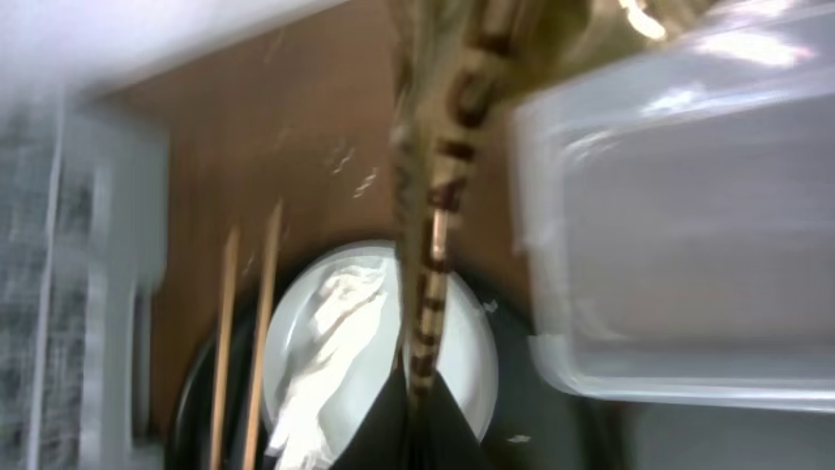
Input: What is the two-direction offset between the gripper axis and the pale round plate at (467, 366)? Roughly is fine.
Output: It's 4 cm right and 14 cm down in the gripper's frame.
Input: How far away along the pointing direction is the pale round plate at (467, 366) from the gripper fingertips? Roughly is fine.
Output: Roughly 16 cm ahead of the tips.
